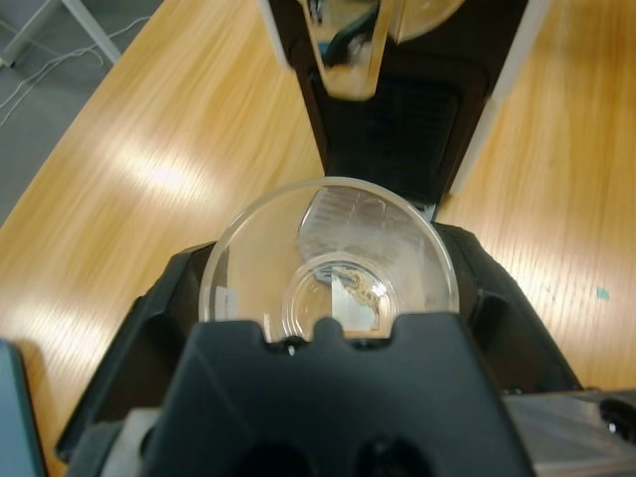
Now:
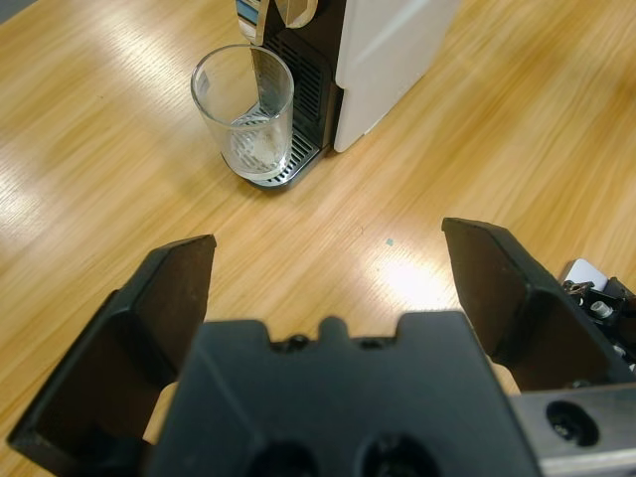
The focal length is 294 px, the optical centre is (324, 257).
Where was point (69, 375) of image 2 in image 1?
on the gripper
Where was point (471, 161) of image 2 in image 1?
out of view
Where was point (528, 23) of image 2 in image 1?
out of view
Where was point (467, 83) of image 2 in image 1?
[565, 34]
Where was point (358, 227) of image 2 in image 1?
[539, 291]
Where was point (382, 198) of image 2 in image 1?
[549, 232]
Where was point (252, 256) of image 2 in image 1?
hidden
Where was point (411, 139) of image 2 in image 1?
[541, 132]
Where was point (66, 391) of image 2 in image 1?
on the gripper
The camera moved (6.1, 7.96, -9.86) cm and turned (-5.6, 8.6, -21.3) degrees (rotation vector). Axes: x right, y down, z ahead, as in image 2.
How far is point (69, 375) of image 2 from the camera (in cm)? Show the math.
Match in image 1: it moves with the camera, so can't triangulate
Depth by eye ≈ 5.8 cm
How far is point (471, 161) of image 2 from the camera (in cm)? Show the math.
Match in image 1: out of view, so can't triangulate
Depth by eye ≈ 34.8 cm
